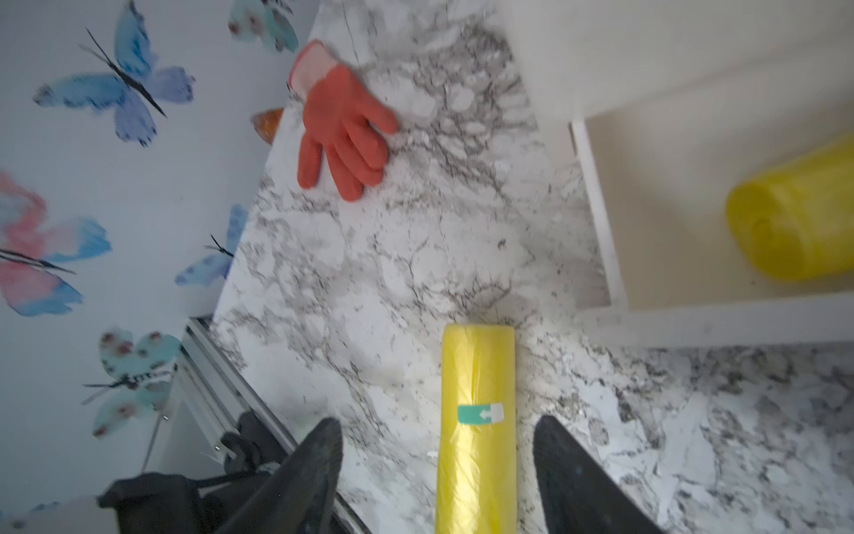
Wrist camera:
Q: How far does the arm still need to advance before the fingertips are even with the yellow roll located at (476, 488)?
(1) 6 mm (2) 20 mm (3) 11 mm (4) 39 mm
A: (4) 39 mm
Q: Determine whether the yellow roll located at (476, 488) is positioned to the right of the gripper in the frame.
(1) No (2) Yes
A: (2) Yes
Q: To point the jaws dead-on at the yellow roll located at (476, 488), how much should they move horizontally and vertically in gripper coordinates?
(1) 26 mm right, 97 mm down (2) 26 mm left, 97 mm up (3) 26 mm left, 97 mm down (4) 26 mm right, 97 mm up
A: (1) 26 mm right, 97 mm down
